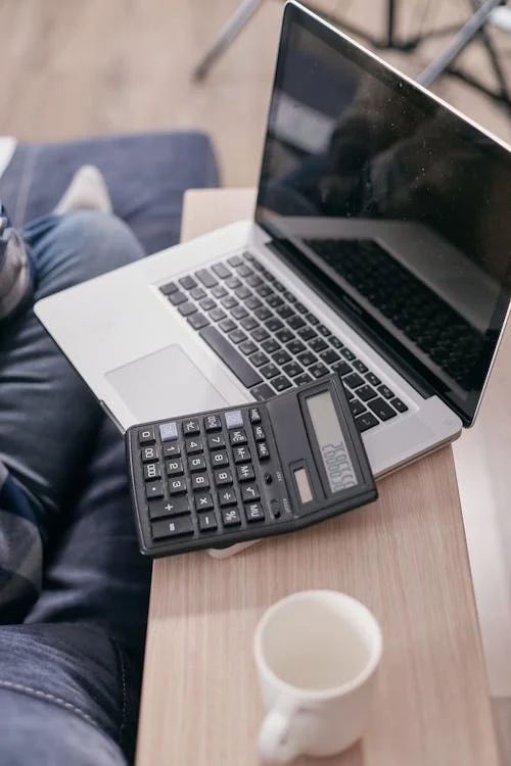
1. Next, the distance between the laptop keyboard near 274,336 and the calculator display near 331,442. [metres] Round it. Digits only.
0.16
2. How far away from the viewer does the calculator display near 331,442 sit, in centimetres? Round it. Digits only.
105
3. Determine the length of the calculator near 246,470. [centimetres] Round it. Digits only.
19
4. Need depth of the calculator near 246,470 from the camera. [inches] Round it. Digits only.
41
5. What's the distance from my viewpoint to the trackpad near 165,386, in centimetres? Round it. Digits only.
113
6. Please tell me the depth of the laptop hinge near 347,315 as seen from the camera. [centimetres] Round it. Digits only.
119
